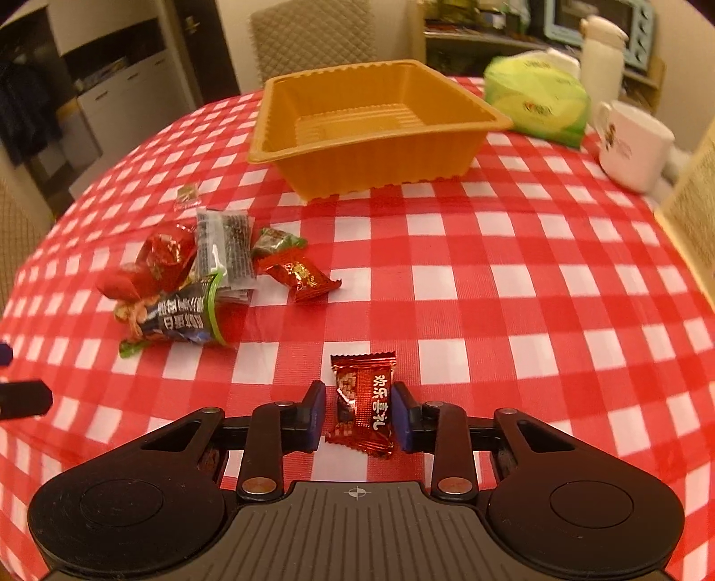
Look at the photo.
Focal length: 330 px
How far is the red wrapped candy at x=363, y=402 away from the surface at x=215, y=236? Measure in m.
0.160 meters
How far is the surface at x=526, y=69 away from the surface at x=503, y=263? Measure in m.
0.283 meters
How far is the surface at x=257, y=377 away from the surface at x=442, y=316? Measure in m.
0.116 meters
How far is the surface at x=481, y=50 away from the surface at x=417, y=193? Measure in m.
1.214 meters
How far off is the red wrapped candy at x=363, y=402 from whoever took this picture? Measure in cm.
14.5 centimeters
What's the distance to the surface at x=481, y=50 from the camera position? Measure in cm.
94.8 centimeters
